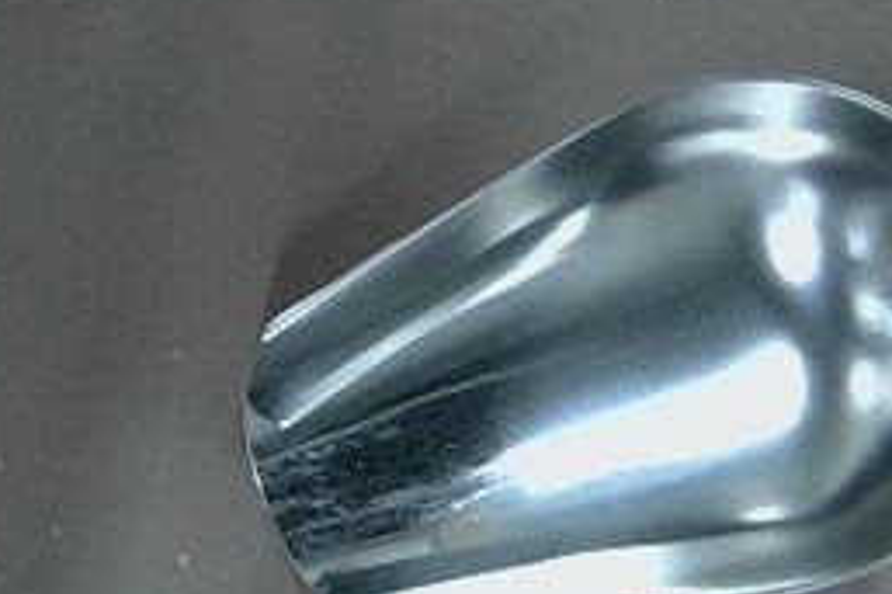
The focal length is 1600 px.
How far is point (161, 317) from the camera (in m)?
0.34
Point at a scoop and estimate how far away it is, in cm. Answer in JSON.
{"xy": [643, 359], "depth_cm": 31.9}
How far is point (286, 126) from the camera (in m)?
0.34
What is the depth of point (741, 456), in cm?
31.7
